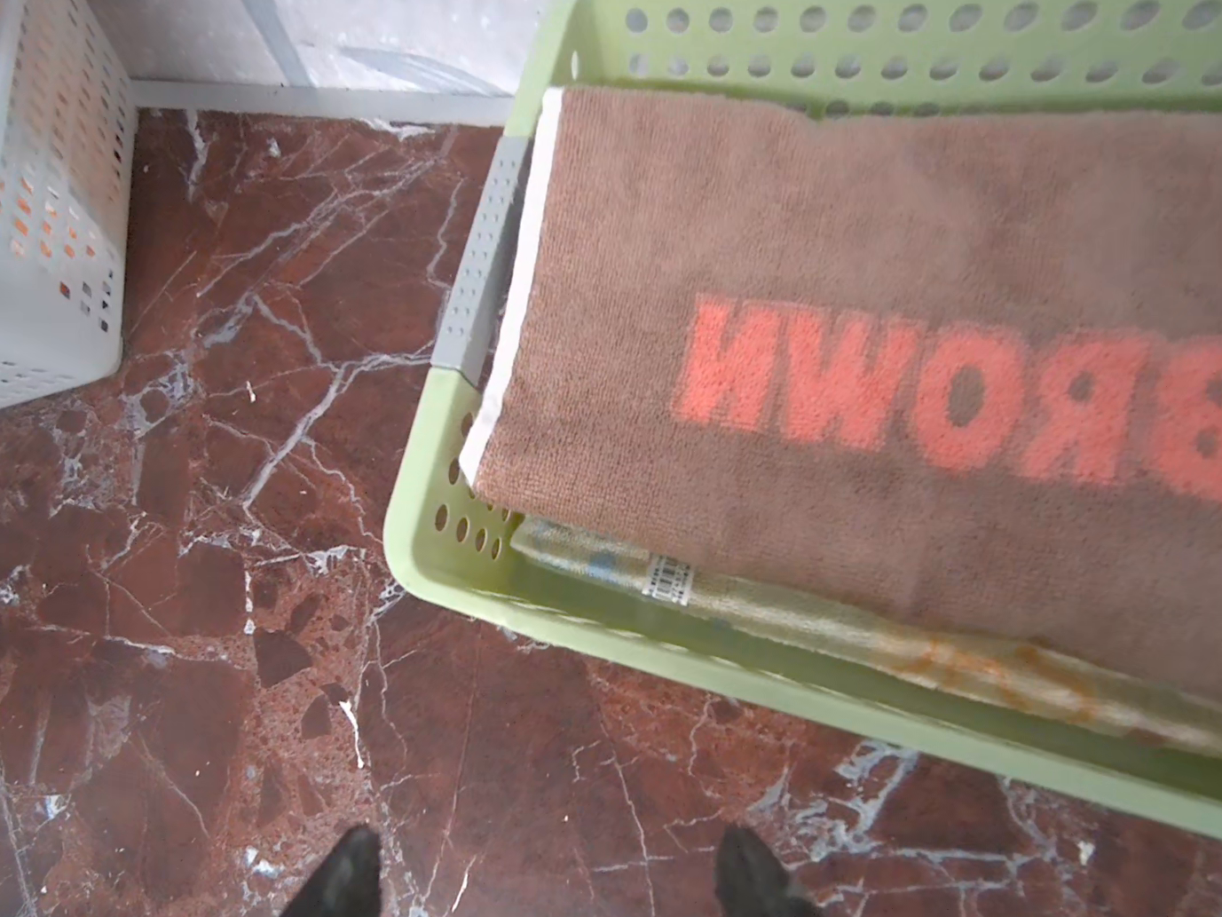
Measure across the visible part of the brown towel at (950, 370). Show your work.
True size ≈ 13.6 cm
Endpoints: (941, 628), (959, 117)
Apparent size = √((959 - 941)² + (628 - 117)²) = 511 px
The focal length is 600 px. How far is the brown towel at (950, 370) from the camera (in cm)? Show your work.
Depth = focal length · true size / apparent size = 600 · 13.6 / 511 = 16.0 cm
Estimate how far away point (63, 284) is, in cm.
28.5
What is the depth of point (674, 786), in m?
0.221
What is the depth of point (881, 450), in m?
0.175
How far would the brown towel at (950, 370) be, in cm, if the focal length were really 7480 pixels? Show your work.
Depth = focal length · true size / apparent size = 7480 · 13.6 / 511 = 199.1 cm
